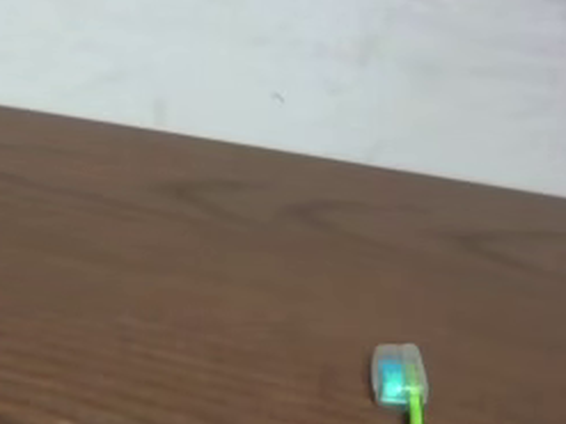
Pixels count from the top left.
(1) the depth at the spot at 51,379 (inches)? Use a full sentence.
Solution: The spot at 51,379 sits 13.1 in from the camera.
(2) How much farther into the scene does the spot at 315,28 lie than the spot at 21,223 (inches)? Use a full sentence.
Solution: The front-to-back separation from the spot at 21,223 back to the spot at 315,28 is 5.4 in.
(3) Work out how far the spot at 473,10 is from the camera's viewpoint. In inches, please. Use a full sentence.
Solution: The distance from the camera to the spot at 473,10 comes out to 23.1 in.
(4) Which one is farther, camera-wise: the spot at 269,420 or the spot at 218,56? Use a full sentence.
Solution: Comparing how far the spot at 269,420 and the spot at 218,56 are from the camera, the farther is the spot at 218,56.
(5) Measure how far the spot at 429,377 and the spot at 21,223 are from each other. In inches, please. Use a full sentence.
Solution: The Euclidean distance from the spot at 429,377 to the spot at 21,223 measures 10.0 in.
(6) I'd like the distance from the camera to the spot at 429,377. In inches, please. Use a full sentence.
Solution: In this image, the depth of the spot at 429,377 is roughly 15.9 in.
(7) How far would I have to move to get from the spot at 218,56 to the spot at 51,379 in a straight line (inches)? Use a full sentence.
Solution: As the crow flies, the spot at 218,56 to the spot at 51,379 is 13.0 in.
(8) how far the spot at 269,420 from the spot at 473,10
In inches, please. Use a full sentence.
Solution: As the crow flies, the spot at 269,420 to the spot at 473,10 is 14.3 in.
